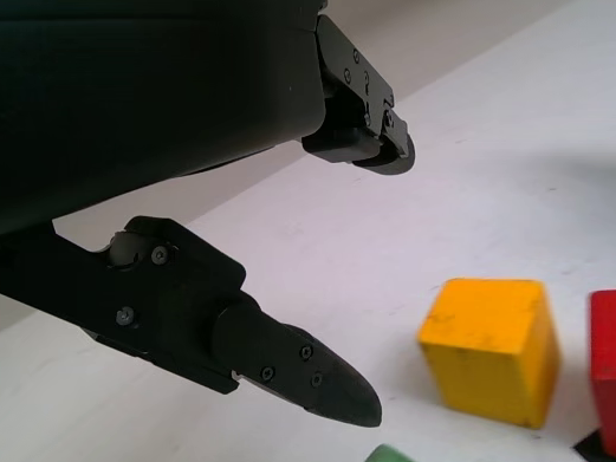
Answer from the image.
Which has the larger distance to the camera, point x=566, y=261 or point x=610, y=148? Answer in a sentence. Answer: For point x=566, y=261 versus point x=610, y=148, the deeper object is point x=610, y=148.
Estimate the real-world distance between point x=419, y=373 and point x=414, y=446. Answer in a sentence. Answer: Point x=419, y=373 and point x=414, y=446 are 4.0 centimeters apart.
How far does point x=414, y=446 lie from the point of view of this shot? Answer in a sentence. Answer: Looking through the camera, point x=414, y=446 is about 22.2 centimeters away.
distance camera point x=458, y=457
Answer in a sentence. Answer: From where the picture was taken, point x=458, y=457 is about 21.0 centimeters away.
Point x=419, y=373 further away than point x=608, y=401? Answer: yes
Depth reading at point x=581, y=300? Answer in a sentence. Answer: In this image, the depth of point x=581, y=300 is roughly 24.8 centimeters.
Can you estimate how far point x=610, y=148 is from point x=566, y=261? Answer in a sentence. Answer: Point x=566, y=261 and point x=610, y=148 sit about 13.0 centimeters from each other.
